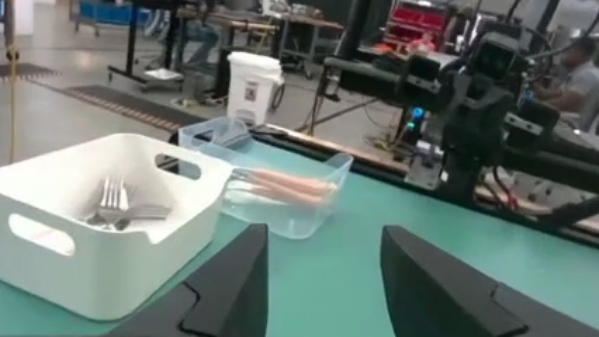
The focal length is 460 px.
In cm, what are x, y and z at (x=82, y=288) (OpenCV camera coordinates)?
(-15.5, 8.6, 31.9)

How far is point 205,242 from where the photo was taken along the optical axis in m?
0.456

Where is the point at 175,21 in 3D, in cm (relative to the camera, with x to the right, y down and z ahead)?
(-125.5, -148.0, 452.4)

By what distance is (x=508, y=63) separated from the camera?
21.34 inches

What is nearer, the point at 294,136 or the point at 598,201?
the point at 598,201

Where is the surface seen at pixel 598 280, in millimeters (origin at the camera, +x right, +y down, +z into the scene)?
(373, 139, 577)

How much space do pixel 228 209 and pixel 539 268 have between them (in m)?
0.390

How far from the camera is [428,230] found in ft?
2.007

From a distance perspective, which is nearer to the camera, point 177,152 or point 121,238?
point 121,238

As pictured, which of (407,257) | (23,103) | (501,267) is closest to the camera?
(407,257)

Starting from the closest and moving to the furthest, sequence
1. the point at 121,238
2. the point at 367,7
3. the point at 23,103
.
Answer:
the point at 121,238 < the point at 367,7 < the point at 23,103

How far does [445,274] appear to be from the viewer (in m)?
0.079

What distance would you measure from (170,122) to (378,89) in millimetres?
2764

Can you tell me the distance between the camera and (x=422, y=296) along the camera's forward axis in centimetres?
8.2

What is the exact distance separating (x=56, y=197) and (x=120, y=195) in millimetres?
73

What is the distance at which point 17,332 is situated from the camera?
0.993 feet

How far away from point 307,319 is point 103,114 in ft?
11.361

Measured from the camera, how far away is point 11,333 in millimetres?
300

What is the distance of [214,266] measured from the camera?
8.0 cm

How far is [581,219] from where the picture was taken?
0.684 m

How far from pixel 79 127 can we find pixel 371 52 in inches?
99.96

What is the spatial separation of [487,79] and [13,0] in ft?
15.920

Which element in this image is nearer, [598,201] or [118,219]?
[118,219]
